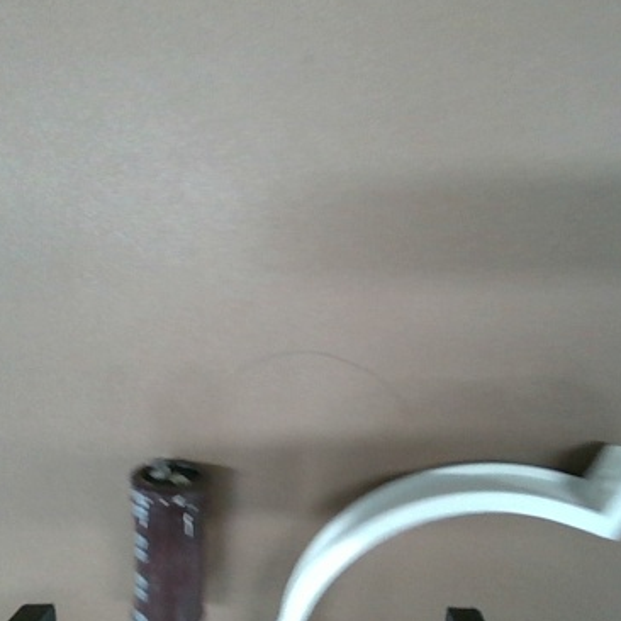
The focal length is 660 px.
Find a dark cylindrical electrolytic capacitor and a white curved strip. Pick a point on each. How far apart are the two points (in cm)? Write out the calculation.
Dark cylindrical electrolytic capacitor: at (168, 487), depth ≈ 23.6 cm
White curved strip: at (601, 504), depth ≈ 22.2 cm
Difference in the image plane ≈ 14.9 cm
Depth difference = 23.6 - 22.2 = 1.4 cm
Total distance = √(difference in the image plane² + depth difference²) = √(14.9² + 1.4²) = 15.0 cm
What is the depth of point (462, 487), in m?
0.228
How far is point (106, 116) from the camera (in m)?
0.224
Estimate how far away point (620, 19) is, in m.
0.200
